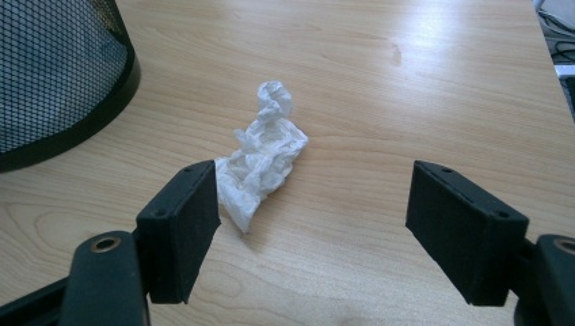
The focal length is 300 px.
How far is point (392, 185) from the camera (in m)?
0.192
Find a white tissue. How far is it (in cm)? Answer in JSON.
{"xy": [252, 173], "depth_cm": 17.5}
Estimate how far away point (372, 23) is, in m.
0.330
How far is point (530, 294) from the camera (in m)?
0.063
